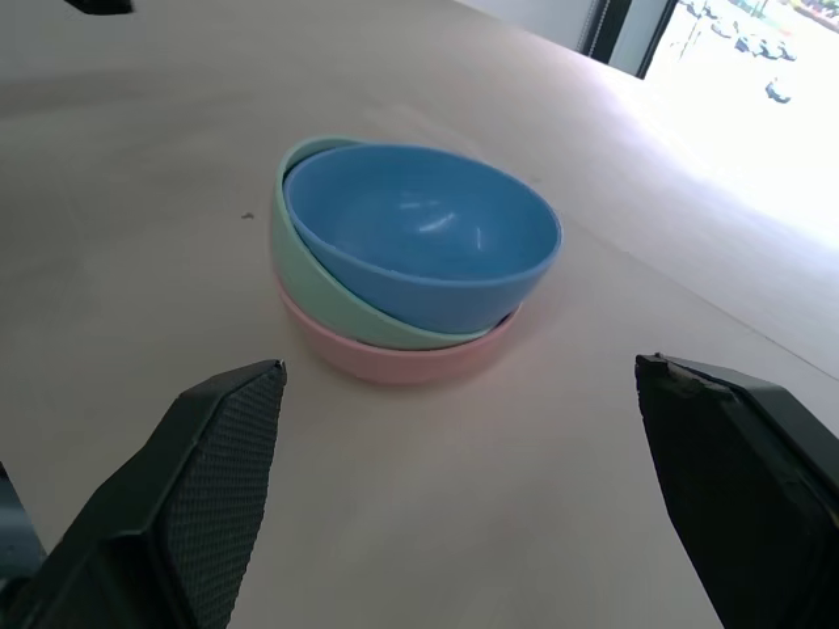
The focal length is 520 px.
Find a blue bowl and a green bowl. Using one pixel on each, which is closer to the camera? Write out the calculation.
Blue bowl: at (433, 235), depth ≈ 31.4 cm
Green bowl: at (316, 291), depth ≈ 22.4 cm
Compare the depths: 22.4 < 31.4
Closer: green bowl
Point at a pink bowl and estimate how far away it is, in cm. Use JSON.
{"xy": [380, 366], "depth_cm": 24.1}
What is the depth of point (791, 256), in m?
0.438
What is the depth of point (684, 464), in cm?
8.1
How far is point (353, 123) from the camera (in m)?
0.469
